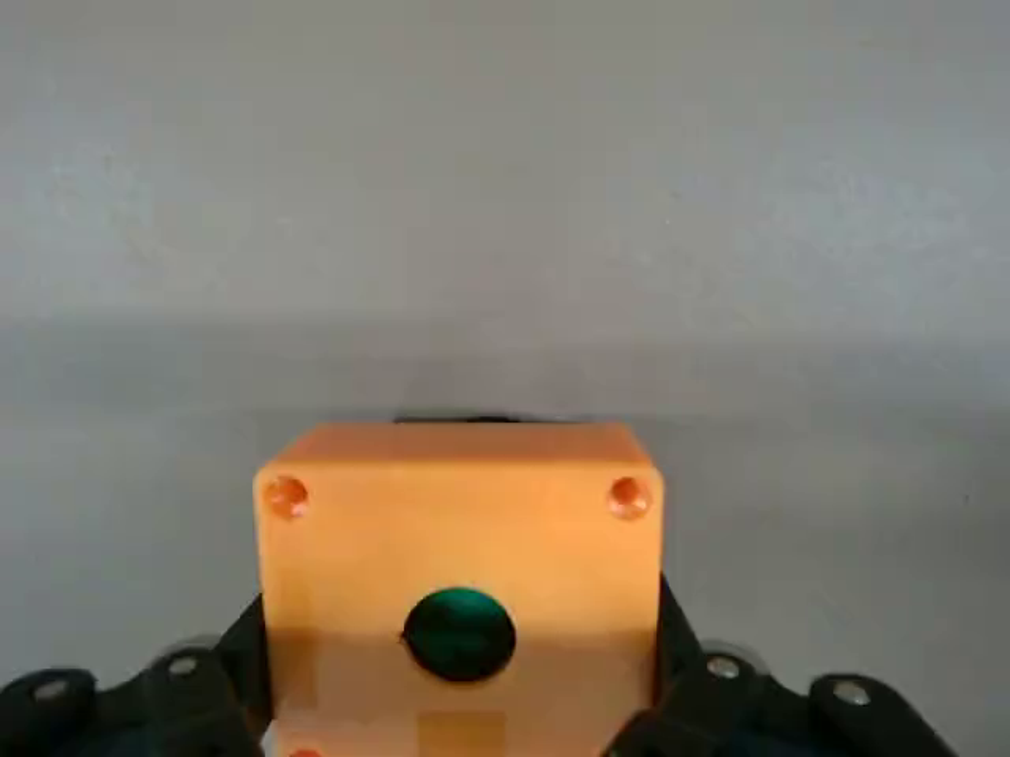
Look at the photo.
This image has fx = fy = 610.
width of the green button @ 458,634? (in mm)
23 millimeters
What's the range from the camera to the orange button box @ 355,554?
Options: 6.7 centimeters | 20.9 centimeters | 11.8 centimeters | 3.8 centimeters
11.8 centimeters
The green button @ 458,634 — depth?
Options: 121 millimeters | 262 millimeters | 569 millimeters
121 millimeters
